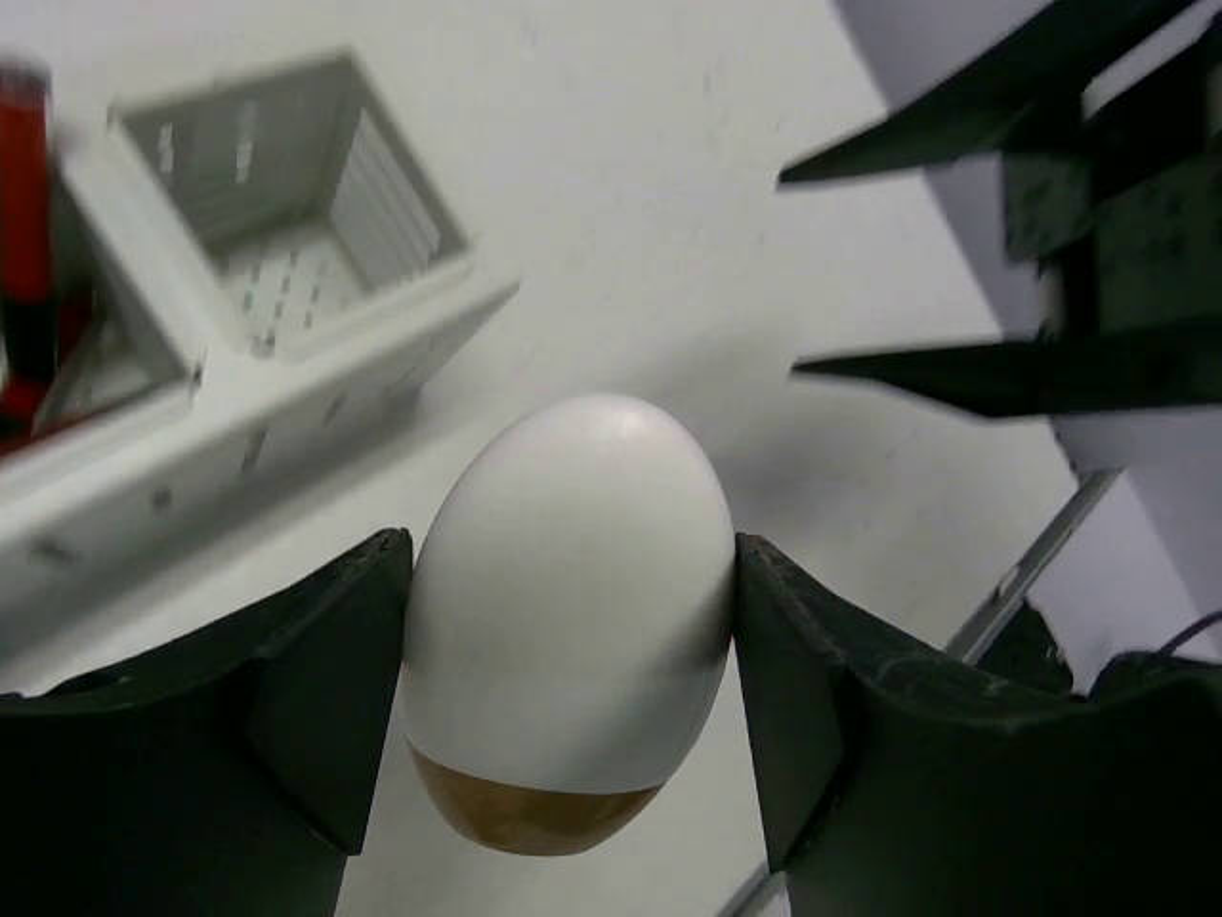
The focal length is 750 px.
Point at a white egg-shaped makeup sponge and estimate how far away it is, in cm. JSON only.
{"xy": [573, 516], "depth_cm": 12.8}
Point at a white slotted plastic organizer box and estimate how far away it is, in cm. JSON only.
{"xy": [325, 363], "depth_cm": 21.5}
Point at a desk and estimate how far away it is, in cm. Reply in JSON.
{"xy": [631, 172], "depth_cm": 44.7}
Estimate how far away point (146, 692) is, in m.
0.070
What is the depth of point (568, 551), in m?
0.128
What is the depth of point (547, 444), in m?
0.131
